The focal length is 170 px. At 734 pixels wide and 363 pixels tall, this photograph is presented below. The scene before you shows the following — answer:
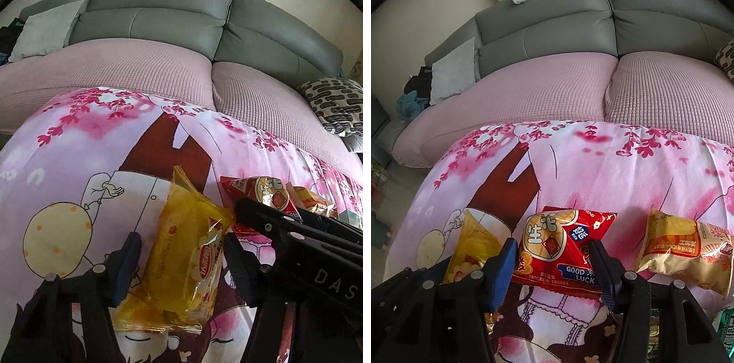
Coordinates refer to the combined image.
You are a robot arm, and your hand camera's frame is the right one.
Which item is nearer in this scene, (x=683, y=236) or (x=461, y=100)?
(x=683, y=236)

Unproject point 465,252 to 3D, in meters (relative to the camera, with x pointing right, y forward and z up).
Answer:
(-0.066, 0.110, -0.052)

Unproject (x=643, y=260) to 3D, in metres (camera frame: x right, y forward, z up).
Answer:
(0.058, 0.089, -0.048)

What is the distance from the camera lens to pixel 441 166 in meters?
0.277

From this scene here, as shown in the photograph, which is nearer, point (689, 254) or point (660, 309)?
point (660, 309)

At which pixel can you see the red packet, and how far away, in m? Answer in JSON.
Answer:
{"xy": [565, 248], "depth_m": 0.095}

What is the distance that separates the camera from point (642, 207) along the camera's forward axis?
141 millimetres

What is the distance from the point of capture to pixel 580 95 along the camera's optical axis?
329 mm

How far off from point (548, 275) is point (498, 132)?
0.255 meters

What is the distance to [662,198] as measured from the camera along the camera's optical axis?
13.9 cm

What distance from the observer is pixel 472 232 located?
124mm

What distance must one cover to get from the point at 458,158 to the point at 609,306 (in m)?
0.305

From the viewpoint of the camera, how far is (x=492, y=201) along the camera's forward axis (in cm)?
18.6

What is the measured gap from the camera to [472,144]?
0.943ft

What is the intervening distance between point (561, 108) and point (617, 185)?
0.712 ft

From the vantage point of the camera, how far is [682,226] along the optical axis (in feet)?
0.298

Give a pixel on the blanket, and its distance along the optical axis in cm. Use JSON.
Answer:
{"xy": [605, 179], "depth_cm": 16.8}

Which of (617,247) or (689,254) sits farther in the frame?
(617,247)

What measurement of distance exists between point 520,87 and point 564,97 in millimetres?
175
